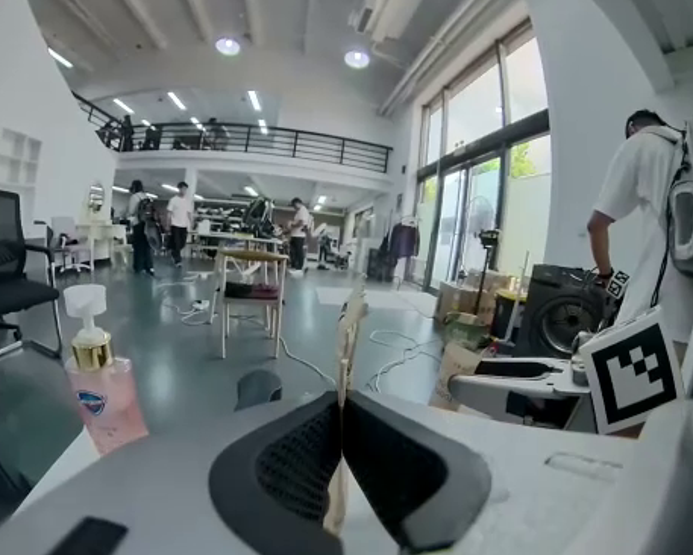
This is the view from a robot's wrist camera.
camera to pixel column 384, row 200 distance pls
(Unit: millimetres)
around 5788 millimetres
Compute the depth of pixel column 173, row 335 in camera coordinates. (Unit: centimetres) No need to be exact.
around 143 centimetres
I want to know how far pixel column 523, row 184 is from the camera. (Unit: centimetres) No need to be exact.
around 233 centimetres
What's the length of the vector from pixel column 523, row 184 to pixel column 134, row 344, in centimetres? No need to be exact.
around 414 centimetres
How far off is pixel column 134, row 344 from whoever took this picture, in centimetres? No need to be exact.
around 118 centimetres
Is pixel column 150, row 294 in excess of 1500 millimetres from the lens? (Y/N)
Y
